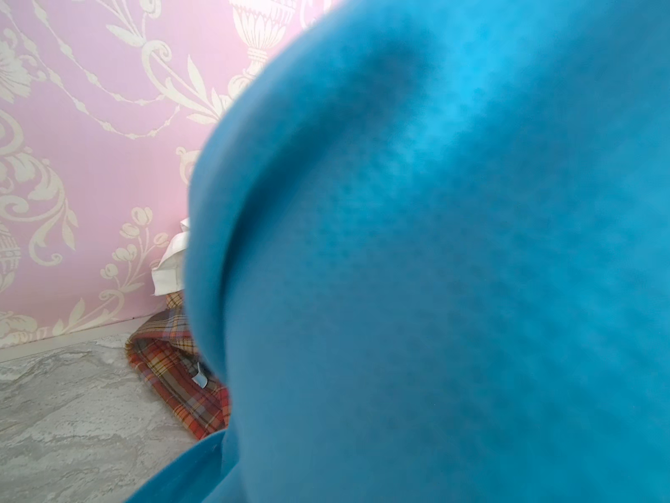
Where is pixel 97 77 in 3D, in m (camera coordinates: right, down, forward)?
(-0.223, -0.152, 0.263)

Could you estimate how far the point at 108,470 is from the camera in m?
0.26

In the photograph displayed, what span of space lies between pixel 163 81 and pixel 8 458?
1.162ft

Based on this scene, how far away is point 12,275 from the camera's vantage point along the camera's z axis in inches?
12.13

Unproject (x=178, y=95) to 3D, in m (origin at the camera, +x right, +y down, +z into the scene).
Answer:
(-0.169, -0.157, 0.304)

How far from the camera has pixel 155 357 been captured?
34.0 centimetres

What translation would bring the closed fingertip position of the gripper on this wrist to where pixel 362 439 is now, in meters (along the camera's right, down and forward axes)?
(0.005, -0.017, -0.042)

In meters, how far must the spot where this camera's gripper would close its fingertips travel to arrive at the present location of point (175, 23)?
0.35

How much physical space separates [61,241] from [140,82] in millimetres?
188

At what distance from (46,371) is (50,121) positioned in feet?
0.81

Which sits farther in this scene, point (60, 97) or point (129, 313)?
point (129, 313)

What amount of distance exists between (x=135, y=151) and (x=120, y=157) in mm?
15

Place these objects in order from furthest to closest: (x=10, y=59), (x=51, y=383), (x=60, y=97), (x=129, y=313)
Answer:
1. (x=129, y=313)
2. (x=51, y=383)
3. (x=60, y=97)
4. (x=10, y=59)

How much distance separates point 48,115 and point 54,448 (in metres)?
0.29

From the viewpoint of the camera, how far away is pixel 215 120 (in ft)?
1.10

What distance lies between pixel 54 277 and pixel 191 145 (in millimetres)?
214

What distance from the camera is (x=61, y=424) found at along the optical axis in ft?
0.92

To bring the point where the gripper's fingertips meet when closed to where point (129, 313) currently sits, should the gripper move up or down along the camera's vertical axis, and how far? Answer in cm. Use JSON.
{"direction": "down", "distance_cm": 3.3}

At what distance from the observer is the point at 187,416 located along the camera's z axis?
0.30 metres

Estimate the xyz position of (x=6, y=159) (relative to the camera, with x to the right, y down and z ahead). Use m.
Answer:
(-0.303, -0.079, 0.260)

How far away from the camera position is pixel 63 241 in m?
0.32

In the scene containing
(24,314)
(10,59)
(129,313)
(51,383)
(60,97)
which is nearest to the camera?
(10,59)

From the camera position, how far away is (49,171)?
28.0 centimetres

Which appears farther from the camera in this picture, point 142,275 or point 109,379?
point 142,275

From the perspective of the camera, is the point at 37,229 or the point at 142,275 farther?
the point at 142,275

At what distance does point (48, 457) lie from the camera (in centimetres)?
25.9

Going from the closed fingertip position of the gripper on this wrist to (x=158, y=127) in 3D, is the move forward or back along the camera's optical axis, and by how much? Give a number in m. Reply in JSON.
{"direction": "forward", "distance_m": 0.214}
